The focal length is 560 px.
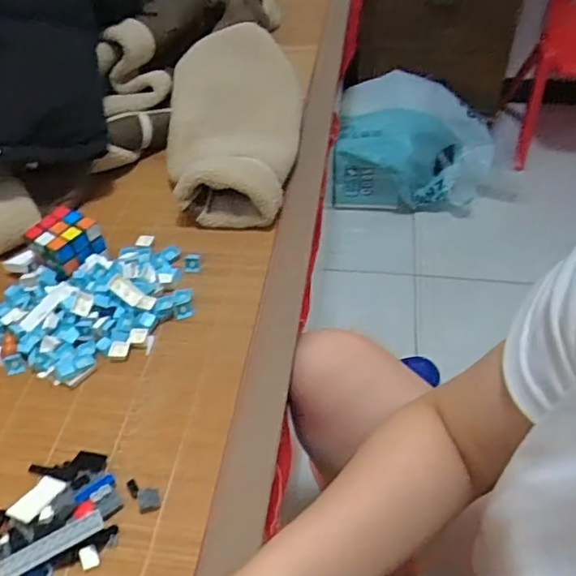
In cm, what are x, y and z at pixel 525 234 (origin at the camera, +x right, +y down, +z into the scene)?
(60.8, -13.6, 144.1)

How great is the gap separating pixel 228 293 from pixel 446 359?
791 millimetres

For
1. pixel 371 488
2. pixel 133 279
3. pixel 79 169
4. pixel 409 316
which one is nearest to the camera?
pixel 371 488

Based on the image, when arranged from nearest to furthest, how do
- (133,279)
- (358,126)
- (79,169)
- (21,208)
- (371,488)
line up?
1. (371,488)
2. (133,279)
3. (21,208)
4. (79,169)
5. (358,126)

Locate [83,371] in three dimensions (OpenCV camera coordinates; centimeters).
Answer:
(-20.2, 8.3, 55.8)

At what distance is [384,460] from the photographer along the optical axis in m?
0.37

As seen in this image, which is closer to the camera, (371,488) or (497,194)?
(371,488)

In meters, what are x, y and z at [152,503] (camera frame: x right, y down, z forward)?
(-0.114, 0.180, 0.471)

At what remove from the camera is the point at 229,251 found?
0.69 metres

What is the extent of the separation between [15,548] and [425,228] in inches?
47.87

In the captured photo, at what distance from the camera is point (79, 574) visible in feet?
1.43

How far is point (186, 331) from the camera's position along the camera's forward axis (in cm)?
60.1

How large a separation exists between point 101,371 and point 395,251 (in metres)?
0.96

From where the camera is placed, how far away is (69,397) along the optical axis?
1.795 feet

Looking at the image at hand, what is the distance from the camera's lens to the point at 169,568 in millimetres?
435

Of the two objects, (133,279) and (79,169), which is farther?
(79,169)

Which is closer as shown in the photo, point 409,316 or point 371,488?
point 371,488

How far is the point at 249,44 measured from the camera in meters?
0.92

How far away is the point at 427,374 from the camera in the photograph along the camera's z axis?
1.10 meters

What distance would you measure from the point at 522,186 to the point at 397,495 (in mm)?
1362

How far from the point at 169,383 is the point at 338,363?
0.17 m

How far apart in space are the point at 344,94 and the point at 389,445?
4.244 feet

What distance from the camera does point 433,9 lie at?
142.9cm
